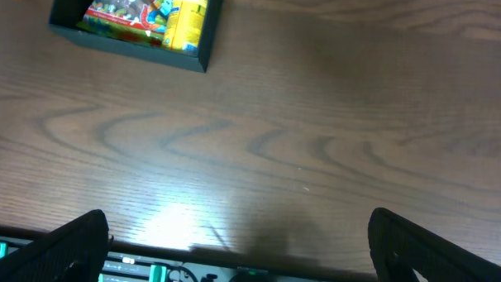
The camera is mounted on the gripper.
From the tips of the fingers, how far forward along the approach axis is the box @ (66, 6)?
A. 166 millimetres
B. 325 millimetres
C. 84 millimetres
B
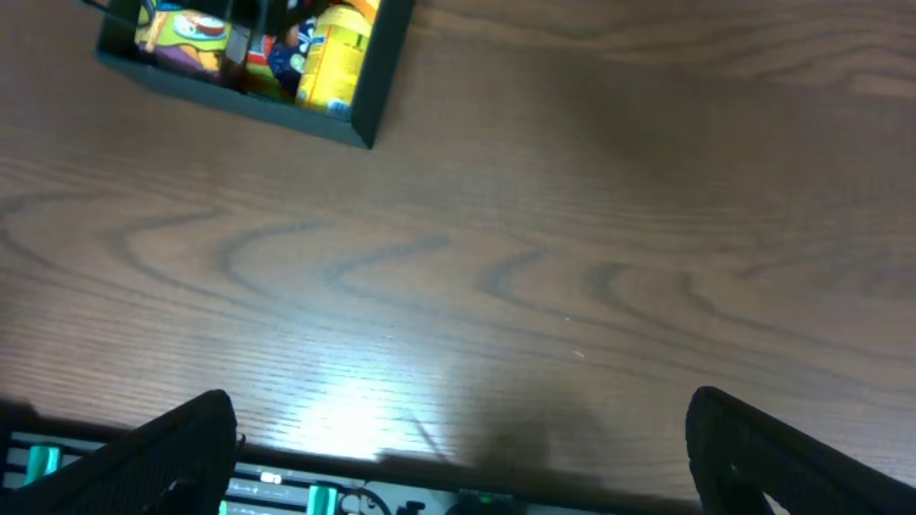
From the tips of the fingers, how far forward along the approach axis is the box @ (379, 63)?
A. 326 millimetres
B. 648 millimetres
A
